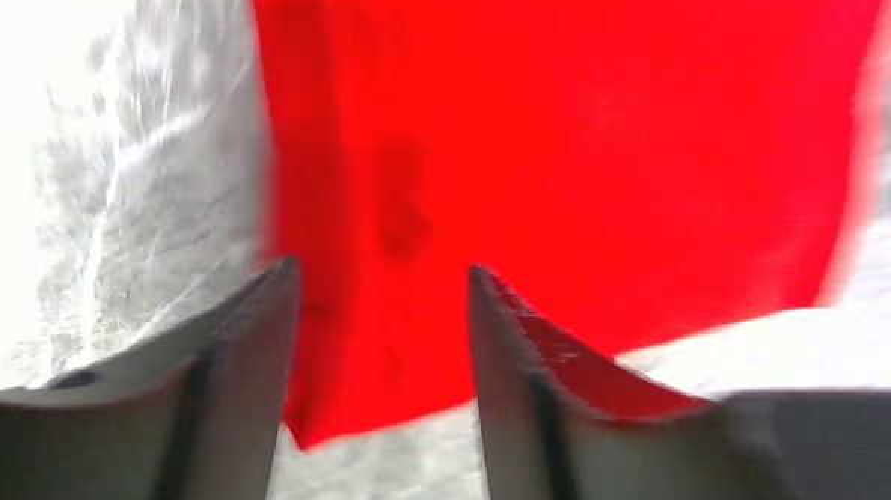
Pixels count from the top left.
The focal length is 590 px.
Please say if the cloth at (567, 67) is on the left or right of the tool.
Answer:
Right.
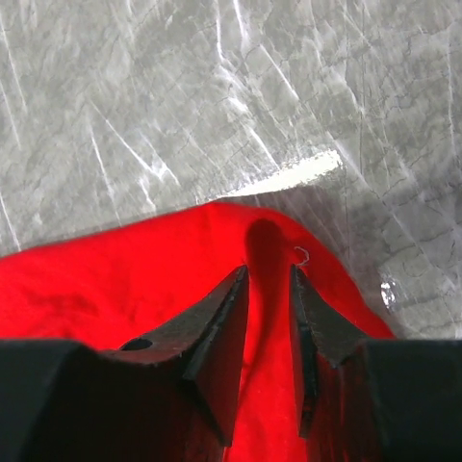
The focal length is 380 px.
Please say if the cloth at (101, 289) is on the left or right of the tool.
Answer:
Left.
